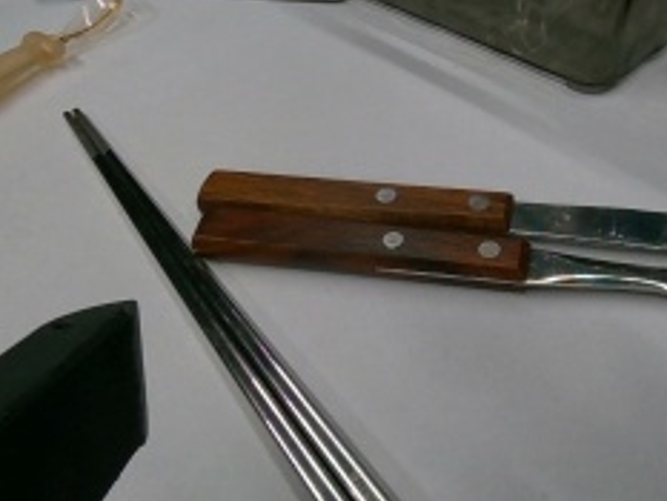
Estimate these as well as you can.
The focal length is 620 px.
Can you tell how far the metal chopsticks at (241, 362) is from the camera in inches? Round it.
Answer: approximately 6 in
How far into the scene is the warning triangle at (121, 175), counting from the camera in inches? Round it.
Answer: This photo doesn't show any warning triangle.
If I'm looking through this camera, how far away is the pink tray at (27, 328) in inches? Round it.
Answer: I'd need a view that shows the pink tray, and this one doesn't.
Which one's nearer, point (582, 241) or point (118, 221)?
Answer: point (582, 241)
